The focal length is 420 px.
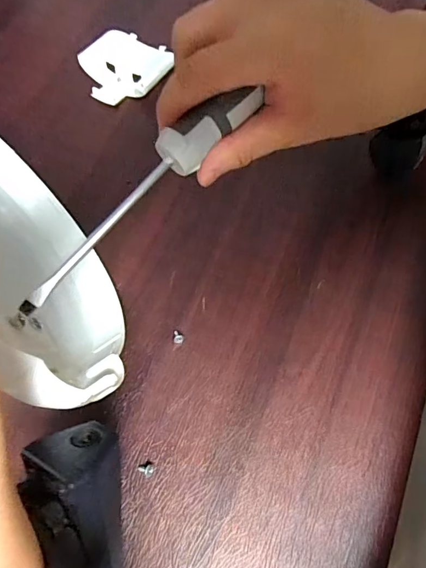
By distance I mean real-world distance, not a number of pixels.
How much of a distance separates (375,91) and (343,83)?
0.020 m

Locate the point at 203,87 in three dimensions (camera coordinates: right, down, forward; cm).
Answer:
(-0.3, -8.6, 19.3)

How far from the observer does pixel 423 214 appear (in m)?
0.333

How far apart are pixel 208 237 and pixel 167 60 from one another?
0.190 m

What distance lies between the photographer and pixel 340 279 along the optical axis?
325 mm

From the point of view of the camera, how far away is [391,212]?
0.338 metres

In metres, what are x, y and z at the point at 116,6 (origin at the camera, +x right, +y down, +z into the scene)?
(-0.093, -0.273, 0.440)

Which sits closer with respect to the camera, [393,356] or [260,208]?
[393,356]

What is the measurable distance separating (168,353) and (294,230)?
0.142 metres

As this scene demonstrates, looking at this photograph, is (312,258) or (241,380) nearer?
(241,380)

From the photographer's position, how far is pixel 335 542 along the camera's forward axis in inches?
9.85

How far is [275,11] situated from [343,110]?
55 mm

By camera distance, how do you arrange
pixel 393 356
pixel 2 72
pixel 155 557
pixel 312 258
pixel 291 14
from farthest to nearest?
pixel 2 72 > pixel 312 258 > pixel 393 356 > pixel 155 557 > pixel 291 14

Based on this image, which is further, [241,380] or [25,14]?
[25,14]

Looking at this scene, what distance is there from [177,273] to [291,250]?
0.094 metres

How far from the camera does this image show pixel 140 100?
40.2cm

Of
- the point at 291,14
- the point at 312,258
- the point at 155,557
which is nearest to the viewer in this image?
the point at 291,14

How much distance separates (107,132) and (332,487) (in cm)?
34.2

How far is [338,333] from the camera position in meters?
0.306

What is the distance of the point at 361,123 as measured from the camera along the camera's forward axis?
21.1cm

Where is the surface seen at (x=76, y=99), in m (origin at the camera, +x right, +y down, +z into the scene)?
(-0.122, -0.166, 0.405)

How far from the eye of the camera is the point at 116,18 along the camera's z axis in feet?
1.437

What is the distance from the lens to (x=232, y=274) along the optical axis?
0.331m
